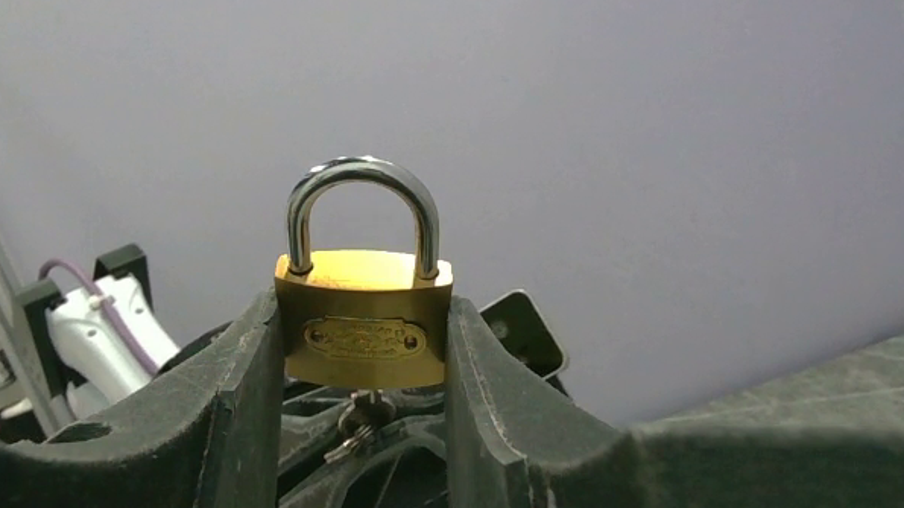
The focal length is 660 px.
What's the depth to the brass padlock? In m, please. 0.133 m
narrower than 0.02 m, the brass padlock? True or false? false
